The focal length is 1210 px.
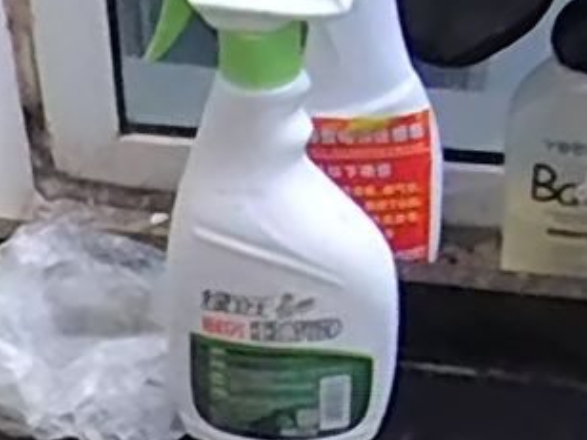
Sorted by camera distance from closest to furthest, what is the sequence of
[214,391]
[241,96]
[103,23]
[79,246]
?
1. [241,96]
2. [214,391]
3. [79,246]
4. [103,23]

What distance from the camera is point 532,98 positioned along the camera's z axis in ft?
1.94

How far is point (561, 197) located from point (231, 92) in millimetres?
213

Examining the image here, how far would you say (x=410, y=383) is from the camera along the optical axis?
23.29 inches

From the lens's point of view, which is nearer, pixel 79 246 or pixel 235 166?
pixel 235 166

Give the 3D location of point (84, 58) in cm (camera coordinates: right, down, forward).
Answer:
(-12.1, -9.4, 70.0)

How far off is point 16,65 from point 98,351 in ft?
0.63

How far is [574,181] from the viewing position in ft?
1.96

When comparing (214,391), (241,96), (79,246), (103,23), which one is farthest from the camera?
(103,23)

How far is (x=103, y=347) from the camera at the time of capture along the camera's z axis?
0.61m

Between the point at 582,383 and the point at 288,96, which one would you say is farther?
the point at 582,383

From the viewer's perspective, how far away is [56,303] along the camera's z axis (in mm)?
608

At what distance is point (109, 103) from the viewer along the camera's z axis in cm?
71.6

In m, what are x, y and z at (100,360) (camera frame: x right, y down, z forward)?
(-0.096, 0.070, 0.600)

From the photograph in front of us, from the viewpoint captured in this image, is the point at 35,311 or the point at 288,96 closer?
the point at 288,96

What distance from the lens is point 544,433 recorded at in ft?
1.90

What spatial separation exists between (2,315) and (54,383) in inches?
1.71

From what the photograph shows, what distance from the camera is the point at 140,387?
583mm

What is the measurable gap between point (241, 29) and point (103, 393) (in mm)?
217

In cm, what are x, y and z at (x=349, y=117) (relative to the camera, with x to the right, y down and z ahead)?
(2.7, -4.9, 58.0)

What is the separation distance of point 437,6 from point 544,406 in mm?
200

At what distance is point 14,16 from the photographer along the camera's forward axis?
2.246 feet

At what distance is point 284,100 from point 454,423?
0.20 meters
